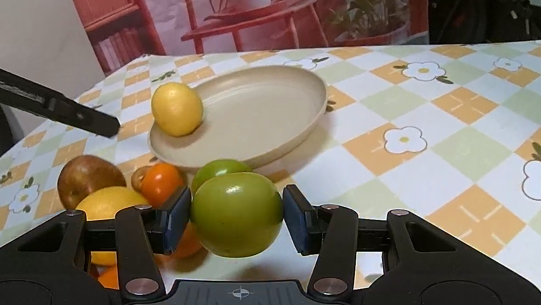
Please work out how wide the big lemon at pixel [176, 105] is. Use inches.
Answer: about 2.2 in
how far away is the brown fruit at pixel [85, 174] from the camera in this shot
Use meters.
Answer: about 0.247 m
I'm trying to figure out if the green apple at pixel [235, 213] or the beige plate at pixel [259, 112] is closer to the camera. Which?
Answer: the green apple
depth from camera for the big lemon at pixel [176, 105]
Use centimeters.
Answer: about 33.4 cm
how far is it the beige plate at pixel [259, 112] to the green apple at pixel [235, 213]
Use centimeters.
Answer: about 23.6 cm
